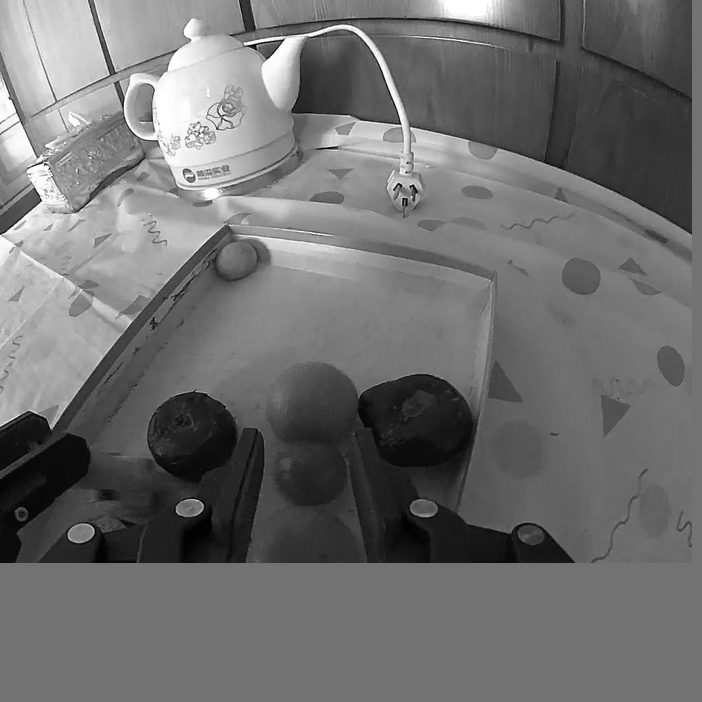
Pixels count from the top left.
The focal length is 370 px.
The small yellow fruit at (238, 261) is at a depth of 0.240 m.
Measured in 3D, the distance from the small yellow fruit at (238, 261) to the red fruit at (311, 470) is 0.156 m.
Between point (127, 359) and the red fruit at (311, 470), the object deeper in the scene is point (127, 359).
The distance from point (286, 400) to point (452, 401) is 0.069 m.
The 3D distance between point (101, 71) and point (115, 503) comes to 0.823 m.
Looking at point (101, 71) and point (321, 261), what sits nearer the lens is point (321, 261).
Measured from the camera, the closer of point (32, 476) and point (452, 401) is point (32, 476).
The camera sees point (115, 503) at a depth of 0.108 m.
